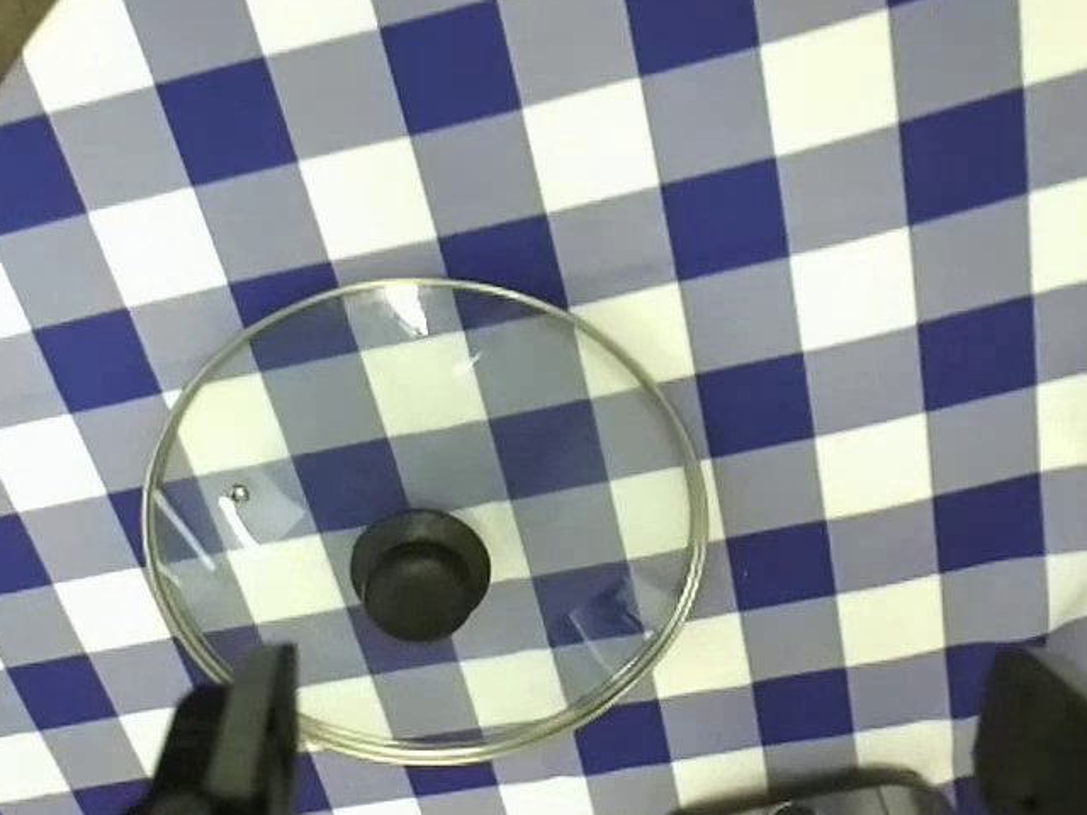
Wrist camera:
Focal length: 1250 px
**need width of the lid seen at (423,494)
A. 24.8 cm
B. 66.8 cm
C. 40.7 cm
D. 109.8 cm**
A.

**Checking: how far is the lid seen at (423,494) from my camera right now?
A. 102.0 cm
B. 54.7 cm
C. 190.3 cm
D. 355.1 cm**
B.

